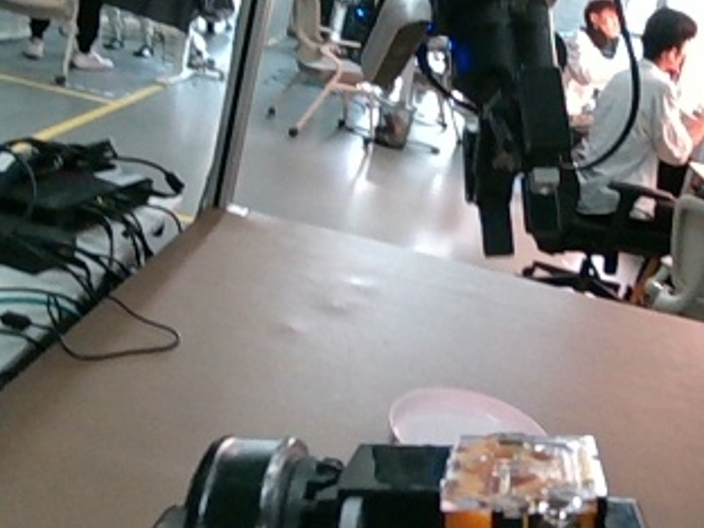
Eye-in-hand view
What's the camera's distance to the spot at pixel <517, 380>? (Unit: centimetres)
about 122 cm
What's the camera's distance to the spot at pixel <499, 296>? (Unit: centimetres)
about 151 cm
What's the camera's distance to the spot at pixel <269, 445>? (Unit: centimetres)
about 15 cm
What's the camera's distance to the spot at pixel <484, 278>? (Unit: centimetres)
about 159 cm
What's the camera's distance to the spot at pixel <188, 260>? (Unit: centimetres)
about 136 cm
